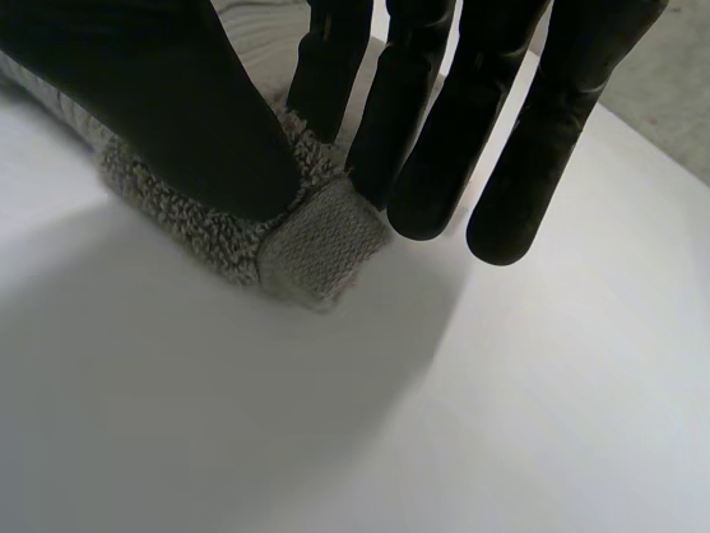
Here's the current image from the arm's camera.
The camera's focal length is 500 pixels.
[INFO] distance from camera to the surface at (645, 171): 46.9 cm.
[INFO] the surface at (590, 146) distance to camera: 44.4 cm.
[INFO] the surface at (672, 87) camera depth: 53.0 cm.
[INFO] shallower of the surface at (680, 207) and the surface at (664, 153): The surface at (680, 207).
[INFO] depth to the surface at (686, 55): 51.2 cm.
